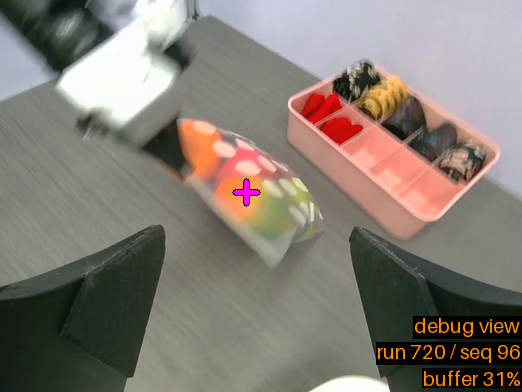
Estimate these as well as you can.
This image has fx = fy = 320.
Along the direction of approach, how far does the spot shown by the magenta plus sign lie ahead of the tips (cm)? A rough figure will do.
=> 14 cm
